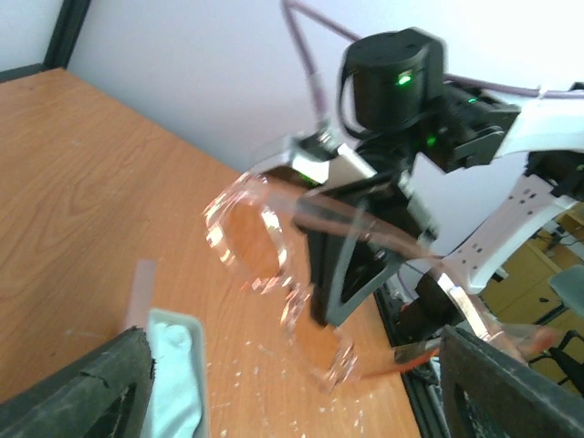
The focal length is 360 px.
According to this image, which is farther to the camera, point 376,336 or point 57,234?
point 376,336

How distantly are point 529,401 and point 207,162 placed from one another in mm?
699

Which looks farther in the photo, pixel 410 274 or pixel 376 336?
pixel 410 274

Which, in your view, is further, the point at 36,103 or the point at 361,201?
the point at 36,103

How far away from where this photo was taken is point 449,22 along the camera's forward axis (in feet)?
2.232

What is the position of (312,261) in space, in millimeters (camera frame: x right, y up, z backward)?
(17, -29, -249)

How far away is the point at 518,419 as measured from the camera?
0.061m

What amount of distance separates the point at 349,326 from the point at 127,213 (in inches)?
14.53

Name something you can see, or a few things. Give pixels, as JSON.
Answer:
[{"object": "sunglasses", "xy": [275, 265]}]

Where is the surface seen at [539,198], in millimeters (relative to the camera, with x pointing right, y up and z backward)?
(332, 29, -467)

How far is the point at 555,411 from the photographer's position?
0.055 m

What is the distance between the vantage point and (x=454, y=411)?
0.083 m

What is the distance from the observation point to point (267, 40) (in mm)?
686

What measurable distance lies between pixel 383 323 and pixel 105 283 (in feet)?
1.553

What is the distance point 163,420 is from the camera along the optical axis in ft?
0.906

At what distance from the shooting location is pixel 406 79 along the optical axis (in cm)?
26.0

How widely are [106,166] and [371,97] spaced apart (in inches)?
15.64

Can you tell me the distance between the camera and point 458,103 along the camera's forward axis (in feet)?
1.036
